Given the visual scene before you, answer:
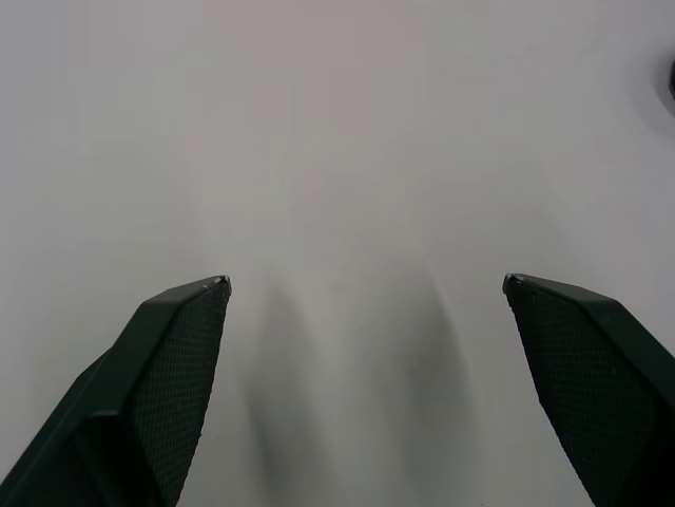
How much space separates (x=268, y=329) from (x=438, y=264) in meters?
0.06

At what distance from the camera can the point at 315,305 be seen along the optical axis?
13.4cm

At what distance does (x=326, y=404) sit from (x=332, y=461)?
0.02m

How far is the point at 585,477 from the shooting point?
70mm

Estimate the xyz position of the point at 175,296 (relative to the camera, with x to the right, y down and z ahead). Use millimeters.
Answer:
(-30, 8, 78)

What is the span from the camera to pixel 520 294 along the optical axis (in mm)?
94

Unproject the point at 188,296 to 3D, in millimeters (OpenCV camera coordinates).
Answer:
(-27, 8, 78)

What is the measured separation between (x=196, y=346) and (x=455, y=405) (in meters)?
0.08

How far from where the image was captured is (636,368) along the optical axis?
5.9 cm

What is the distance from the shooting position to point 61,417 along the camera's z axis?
0.06 m

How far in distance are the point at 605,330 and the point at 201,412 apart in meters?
0.07

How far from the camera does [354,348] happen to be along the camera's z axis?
0.13 meters

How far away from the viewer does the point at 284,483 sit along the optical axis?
118 mm

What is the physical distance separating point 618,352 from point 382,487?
0.259 ft

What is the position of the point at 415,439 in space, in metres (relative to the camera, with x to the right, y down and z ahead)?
(0.023, 0.053, 0.117)

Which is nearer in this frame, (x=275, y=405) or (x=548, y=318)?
(x=548, y=318)

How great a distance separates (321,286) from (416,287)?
0.03 m

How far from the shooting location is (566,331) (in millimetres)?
75

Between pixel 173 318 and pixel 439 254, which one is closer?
pixel 173 318

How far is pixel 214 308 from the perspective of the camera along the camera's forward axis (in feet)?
0.30

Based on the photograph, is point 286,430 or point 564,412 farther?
point 286,430
